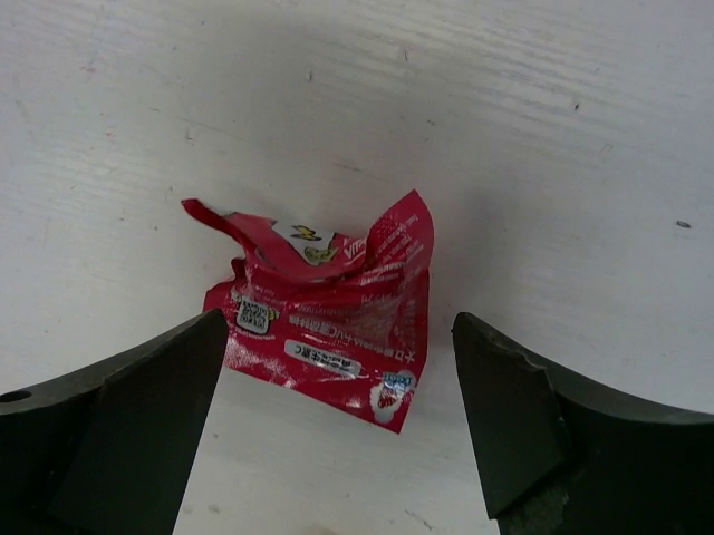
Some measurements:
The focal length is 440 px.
Prompt: Give me the depth of point (452,297).
Response: around 157 mm

Prompt: camera distance: point (590,99) less than point (331,381)? True or false?
Response: true

Prompt: How far from point (350,459) is point (452,297)?
Response: around 89 mm

Prompt: Report the depth value at point (252,406).
Response: around 189 mm

Prompt: Is it point (350,459) or point (659,340) that's closer to the camera?
Response: point (659,340)

